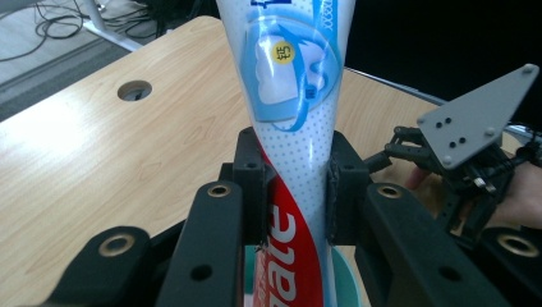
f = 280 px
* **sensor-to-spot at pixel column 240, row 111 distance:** 398mm
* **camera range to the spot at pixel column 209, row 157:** 344mm
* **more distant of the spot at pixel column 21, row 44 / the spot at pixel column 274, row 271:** The spot at pixel column 21, row 44
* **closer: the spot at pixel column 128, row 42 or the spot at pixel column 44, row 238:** The spot at pixel column 44, row 238
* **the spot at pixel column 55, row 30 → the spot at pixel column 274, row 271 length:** 2176mm
